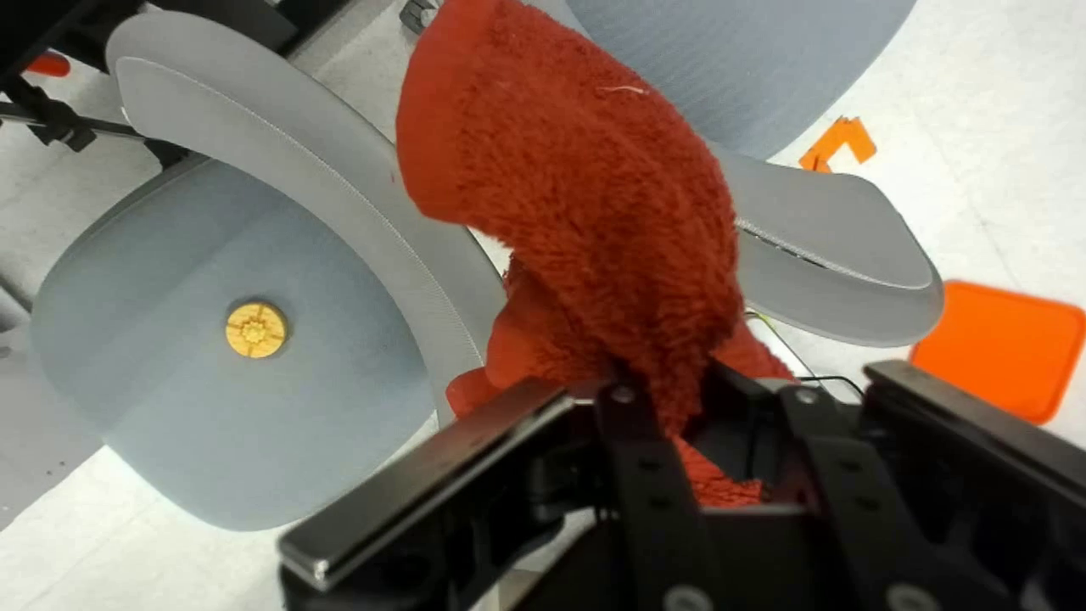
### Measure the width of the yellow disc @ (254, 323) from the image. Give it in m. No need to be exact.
Around 0.07 m across.

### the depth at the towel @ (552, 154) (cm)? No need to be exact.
The depth is 15 cm.

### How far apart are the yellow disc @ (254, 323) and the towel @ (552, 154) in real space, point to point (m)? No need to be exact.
I get 0.74 m.

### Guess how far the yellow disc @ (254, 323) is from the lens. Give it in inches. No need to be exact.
Maybe 31 in.

